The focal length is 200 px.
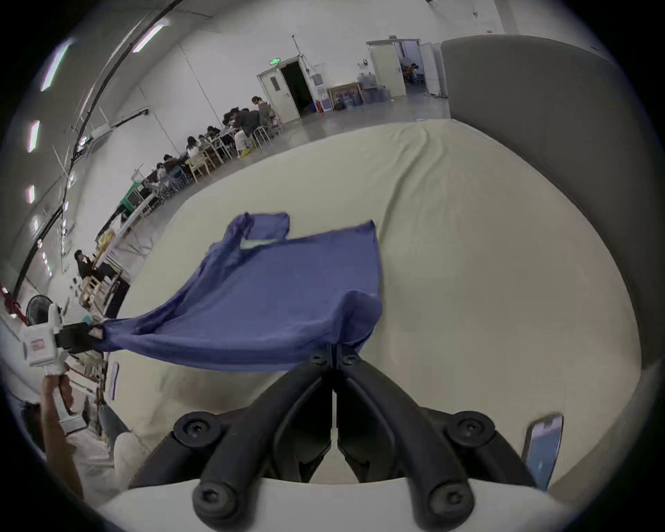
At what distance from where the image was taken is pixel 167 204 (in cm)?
433.9

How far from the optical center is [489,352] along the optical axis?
8.01 inches

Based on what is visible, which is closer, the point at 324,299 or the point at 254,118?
the point at 324,299

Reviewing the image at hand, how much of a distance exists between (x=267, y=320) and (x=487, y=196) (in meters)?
0.557

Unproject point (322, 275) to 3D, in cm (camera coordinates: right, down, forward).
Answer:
(-1.9, 1.8, 36.3)

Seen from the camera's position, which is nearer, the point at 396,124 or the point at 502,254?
the point at 502,254

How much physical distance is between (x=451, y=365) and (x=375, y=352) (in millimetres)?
111

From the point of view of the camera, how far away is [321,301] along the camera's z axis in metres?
0.328

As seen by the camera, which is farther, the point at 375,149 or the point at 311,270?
the point at 375,149

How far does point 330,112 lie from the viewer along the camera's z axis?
180.76 inches

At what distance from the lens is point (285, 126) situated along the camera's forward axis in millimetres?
4873

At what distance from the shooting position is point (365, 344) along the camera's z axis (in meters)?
0.270

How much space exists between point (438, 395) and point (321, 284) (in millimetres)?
260

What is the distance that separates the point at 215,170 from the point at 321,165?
5.124 meters

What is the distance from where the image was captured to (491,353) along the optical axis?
20.1 cm

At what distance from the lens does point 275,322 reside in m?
0.326

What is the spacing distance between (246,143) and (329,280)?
4.902 meters

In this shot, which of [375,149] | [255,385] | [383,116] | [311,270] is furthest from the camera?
[383,116]

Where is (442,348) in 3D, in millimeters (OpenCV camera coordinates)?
(153, 115, 233)

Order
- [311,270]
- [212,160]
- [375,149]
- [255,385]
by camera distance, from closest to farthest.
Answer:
[255,385]
[311,270]
[375,149]
[212,160]

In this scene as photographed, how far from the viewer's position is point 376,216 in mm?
420

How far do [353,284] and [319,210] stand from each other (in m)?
0.248

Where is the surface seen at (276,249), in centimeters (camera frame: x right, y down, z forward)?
(-13.1, -4.0, 45.2)
